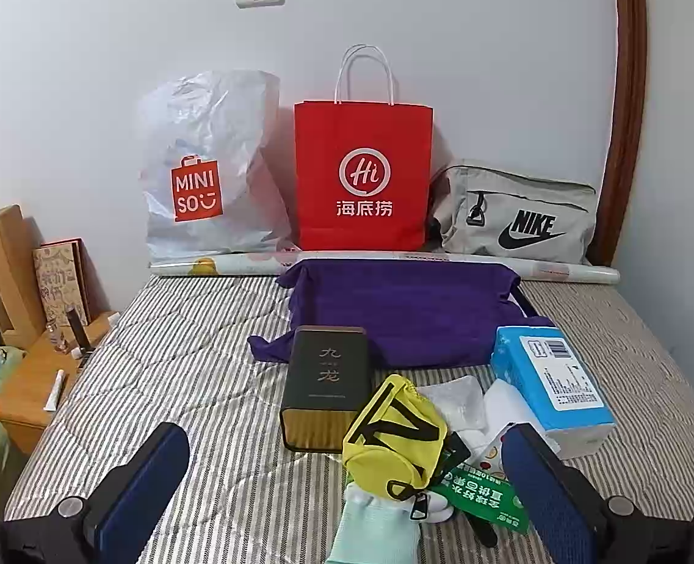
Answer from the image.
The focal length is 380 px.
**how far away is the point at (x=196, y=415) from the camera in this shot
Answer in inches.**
The camera is 14.1 in from the point at (x=196, y=415).

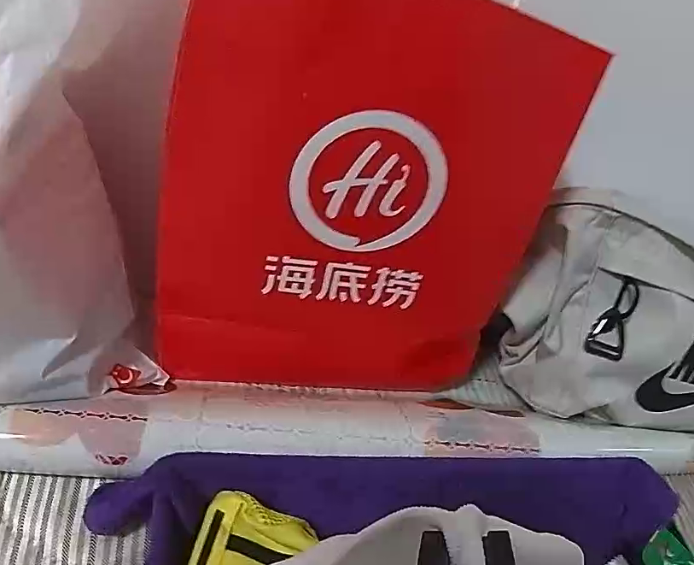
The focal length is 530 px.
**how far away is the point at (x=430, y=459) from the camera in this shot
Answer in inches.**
The camera is 11.4 in from the point at (x=430, y=459).

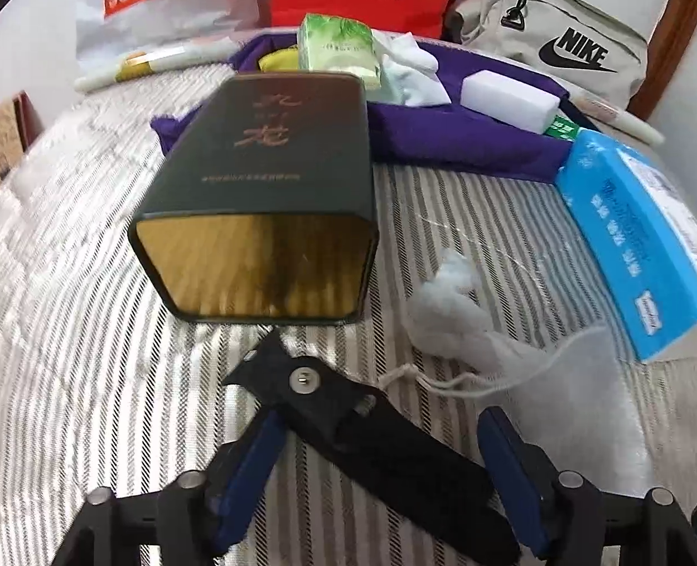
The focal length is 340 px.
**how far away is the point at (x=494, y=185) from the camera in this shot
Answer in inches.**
The camera is 8.4 in from the point at (x=494, y=185).

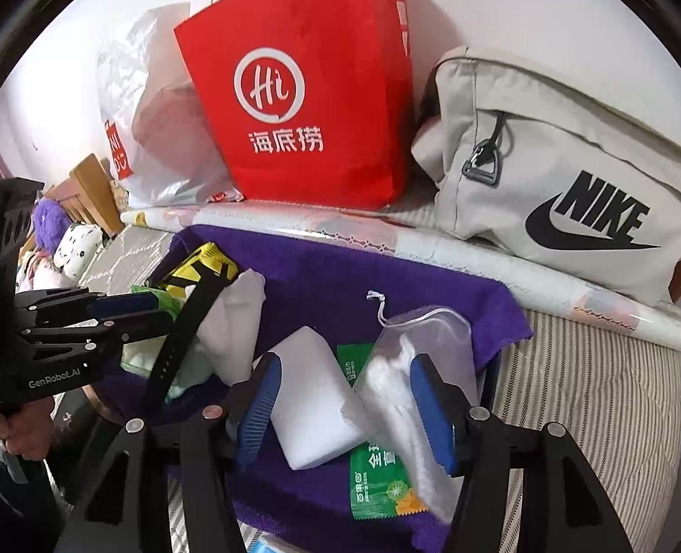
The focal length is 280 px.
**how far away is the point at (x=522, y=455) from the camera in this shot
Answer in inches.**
The camera is 2.2 in from the point at (x=522, y=455).

